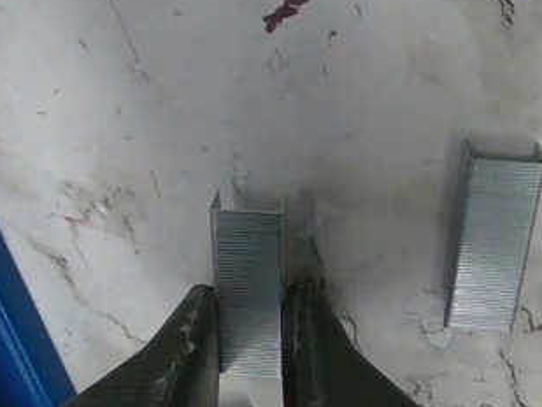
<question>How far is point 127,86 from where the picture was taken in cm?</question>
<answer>13.3 cm.</answer>
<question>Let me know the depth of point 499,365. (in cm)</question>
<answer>15.2 cm.</answer>
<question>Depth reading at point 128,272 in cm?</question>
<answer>15.4 cm.</answer>
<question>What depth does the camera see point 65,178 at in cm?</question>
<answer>14.5 cm.</answer>
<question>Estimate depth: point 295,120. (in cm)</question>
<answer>13.2 cm.</answer>
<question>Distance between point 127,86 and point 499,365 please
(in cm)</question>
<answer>9.1 cm.</answer>
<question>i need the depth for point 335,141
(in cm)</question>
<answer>13.2 cm.</answer>
